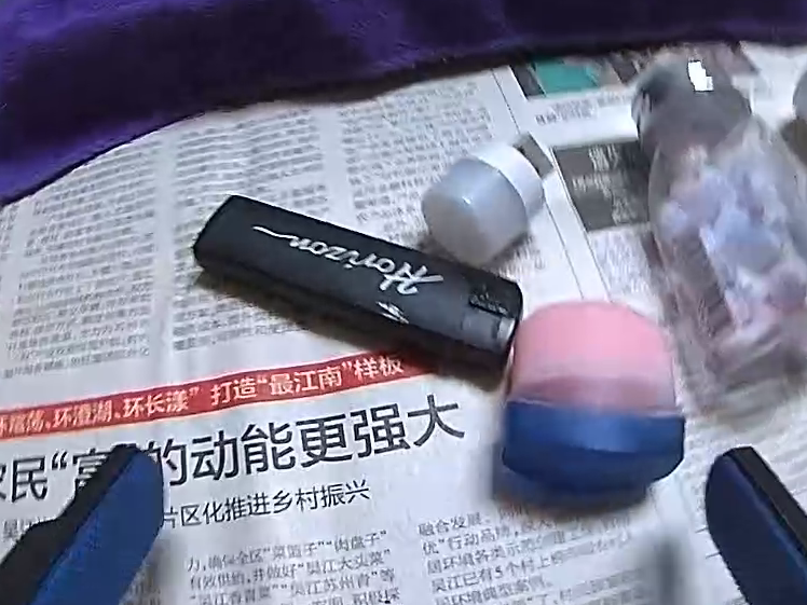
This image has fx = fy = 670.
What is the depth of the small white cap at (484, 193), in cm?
15.2
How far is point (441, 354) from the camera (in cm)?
14.7
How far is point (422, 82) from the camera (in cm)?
19.8
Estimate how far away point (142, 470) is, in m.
0.104
